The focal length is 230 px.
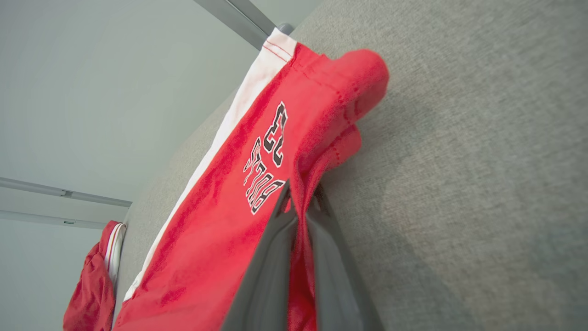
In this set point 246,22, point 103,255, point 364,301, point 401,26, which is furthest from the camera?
point 246,22

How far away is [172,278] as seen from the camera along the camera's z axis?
0.588 ft

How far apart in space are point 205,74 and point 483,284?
631 millimetres

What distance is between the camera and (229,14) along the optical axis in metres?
0.466

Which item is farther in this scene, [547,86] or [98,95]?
[98,95]

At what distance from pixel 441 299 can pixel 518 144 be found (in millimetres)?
62

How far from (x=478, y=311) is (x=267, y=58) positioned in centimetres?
18.7

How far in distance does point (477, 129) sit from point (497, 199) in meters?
0.028

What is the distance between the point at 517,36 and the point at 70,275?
1205 millimetres

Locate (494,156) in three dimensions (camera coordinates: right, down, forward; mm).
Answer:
(74, -3, 82)

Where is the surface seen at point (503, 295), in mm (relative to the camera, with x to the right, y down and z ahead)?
(67, 42, 70)

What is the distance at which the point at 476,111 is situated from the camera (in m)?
0.090

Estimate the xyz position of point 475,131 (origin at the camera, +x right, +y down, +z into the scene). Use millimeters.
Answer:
(72, -13, 88)

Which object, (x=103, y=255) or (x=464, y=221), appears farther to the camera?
(x=103, y=255)

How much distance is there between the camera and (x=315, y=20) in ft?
0.668

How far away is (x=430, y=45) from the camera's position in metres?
0.113

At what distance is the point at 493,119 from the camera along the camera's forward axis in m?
0.085

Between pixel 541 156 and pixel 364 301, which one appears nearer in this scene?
pixel 364 301

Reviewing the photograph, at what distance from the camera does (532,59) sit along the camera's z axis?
0.082 metres

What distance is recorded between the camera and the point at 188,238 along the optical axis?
0.616 feet

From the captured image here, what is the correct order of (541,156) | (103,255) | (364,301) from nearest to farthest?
(364,301)
(541,156)
(103,255)

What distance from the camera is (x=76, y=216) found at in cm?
87.0

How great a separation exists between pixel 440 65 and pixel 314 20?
0.140 metres
